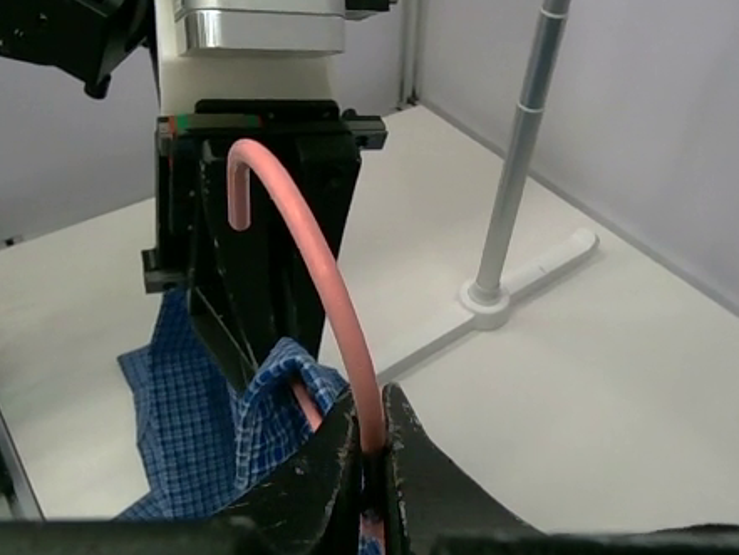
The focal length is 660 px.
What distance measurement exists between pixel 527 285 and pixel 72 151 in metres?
0.588

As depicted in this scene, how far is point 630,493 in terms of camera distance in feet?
1.848

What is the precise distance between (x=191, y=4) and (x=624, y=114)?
73.2 centimetres

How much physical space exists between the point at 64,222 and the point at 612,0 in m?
0.741

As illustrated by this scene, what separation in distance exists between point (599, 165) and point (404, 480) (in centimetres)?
84.5

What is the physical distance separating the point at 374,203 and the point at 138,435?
0.425 metres

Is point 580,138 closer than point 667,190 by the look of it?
No

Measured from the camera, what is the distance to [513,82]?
0.930 m

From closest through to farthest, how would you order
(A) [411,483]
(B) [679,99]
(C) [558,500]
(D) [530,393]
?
(A) [411,483], (C) [558,500], (D) [530,393], (B) [679,99]

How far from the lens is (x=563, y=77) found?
855mm

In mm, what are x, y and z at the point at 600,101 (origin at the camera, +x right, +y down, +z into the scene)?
(289, -219, 819)

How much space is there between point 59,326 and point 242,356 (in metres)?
0.522

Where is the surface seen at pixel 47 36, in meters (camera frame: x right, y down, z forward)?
(-0.131, -0.098, 0.274)

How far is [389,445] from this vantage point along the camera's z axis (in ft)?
0.354

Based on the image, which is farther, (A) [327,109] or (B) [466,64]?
(B) [466,64]

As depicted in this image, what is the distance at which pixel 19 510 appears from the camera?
0.540 m

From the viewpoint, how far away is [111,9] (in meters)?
0.267

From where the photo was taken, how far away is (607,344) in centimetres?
69.4

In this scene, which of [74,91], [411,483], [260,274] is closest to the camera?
[411,483]

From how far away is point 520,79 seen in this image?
917 mm

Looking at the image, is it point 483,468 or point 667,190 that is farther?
point 667,190

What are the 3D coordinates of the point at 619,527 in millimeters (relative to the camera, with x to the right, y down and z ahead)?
(212, 212, 539)

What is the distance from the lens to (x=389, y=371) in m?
0.642
